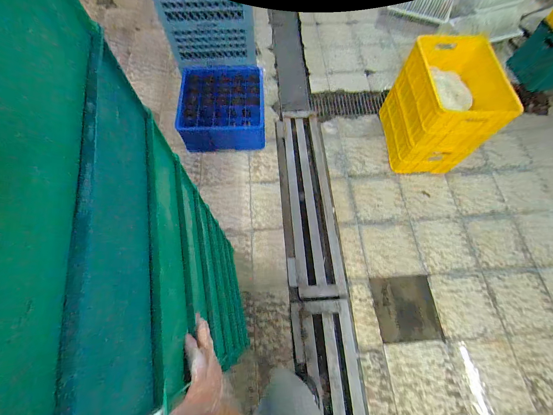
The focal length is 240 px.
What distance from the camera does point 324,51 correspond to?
6.578ft

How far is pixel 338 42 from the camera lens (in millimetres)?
2042

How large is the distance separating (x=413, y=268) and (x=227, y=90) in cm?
148.6

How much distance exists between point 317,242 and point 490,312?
0.98 m

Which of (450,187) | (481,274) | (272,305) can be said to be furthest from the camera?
(450,187)

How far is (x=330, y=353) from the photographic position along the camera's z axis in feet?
3.74

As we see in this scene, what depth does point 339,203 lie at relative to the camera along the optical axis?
1429 mm

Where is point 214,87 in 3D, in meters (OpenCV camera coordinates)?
(-0.377, -0.728, 1.484)

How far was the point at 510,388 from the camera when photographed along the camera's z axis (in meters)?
1.20

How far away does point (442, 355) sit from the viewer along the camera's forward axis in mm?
1200

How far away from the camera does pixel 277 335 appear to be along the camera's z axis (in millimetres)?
1158

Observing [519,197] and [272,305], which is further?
[519,197]

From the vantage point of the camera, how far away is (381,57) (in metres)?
1.94

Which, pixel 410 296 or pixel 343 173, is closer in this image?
pixel 410 296

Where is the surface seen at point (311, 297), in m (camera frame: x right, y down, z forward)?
(0.174, 0.451, 1.224)

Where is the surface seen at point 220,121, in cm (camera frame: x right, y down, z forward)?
(-34.6, -53.1, 151.4)

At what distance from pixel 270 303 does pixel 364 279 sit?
504 millimetres

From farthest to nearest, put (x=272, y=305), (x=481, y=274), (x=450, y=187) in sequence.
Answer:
(x=450, y=187)
(x=481, y=274)
(x=272, y=305)

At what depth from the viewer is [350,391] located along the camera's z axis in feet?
3.62

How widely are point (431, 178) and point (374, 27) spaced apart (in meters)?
1.54

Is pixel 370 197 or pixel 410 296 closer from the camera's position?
pixel 410 296

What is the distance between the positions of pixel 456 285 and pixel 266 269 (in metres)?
1.03

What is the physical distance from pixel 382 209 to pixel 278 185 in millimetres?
622
